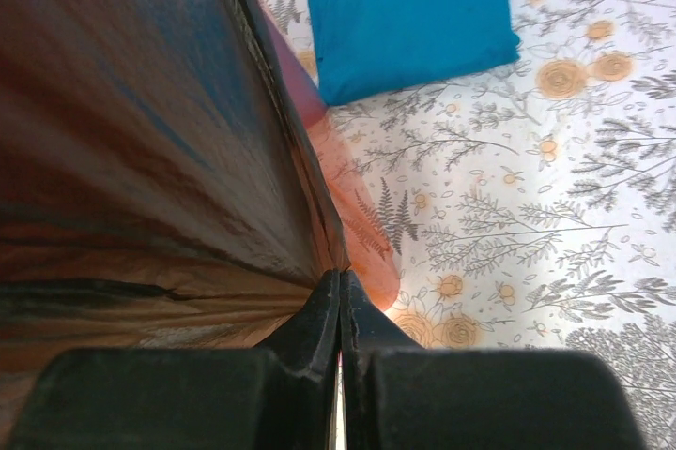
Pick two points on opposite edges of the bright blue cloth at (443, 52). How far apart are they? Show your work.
True size ≈ 20.6 cm
Edge pixels: (315, 52), (516, 52)
Apparent size = 516 - 315 = 201 px
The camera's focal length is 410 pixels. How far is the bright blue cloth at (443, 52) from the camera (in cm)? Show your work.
Distance = focal length × true size / apparent size = 410 × 20.6 / 201 = 42.0 cm
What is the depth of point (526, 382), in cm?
3.2
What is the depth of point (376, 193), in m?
0.389
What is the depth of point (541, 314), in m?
0.318
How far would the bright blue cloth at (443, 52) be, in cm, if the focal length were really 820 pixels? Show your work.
Distance = focal length × true size / apparent size = 820 × 20.6 / 201 = 84.0 cm
